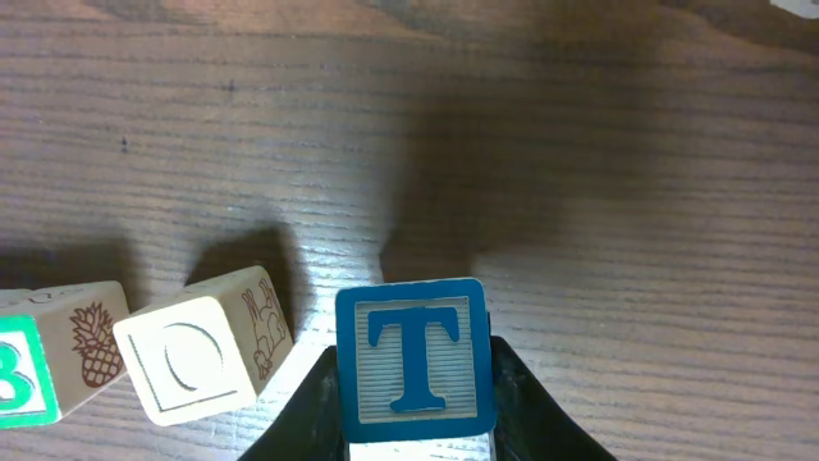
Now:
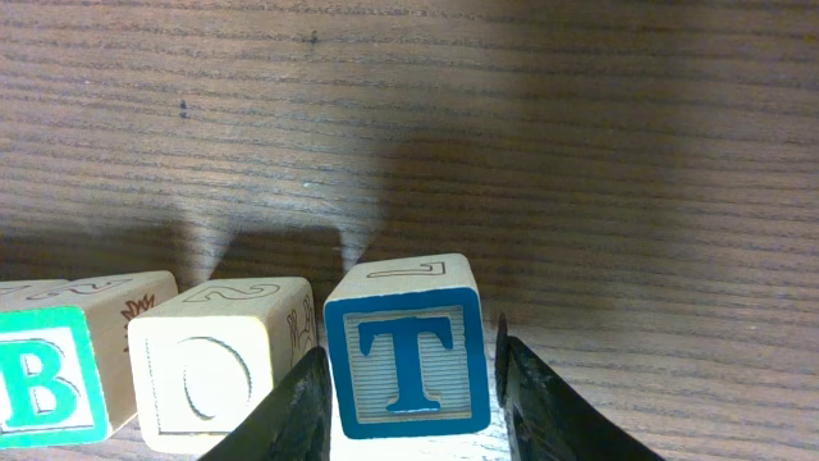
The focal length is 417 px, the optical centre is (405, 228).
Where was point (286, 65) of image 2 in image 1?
[209, 109]
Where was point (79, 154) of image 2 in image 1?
[36, 182]
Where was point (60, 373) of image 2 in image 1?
[17, 368]
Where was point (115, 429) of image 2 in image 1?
[65, 414]
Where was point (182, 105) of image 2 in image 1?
[123, 142]
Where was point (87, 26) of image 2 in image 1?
[39, 74]
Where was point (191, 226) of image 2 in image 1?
[134, 243]
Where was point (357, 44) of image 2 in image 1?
[268, 91]
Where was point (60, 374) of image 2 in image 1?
[17, 369]
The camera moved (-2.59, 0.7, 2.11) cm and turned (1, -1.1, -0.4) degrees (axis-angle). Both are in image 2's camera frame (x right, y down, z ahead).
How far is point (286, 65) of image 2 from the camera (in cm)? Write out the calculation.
Match in image 1: (209, 109)
Lens distortion: small
Without the rotation = (209, 109) rotated by (-1, 1.1, 0.4) degrees = (220, 117)
Parallax in x = 220 - 286 = -66 px
Pixels from centre = 220 - 405 = -185 px
Depth = (focal length * move right - pixels from centre * move ahead) / parallax = (417 * (-2.59) - (-185) * 2.11) / (-66) = (-1080.03 - (-390.35)) / (-66) = -689.68 / (-66) = 10.4 cm
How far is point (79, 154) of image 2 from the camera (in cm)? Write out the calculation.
Match in image 1: (36, 182)
Lens distortion: small
Without the rotation = (36, 182) rotated by (-1, 1.1, 0.4) degrees = (51, 188)
Parallax in y = 188 - 154 = 34 px
Pixels from centre = 188 - 228 = -40 px
Depth = (focal length * move down - pixels from centre * move ahead) / parallax = (417 * 0.7 - (-40) * 2.11) / 34 = (291.9 - (-84.4)) / 34 = 376.3 / 34 = 11.1 cm
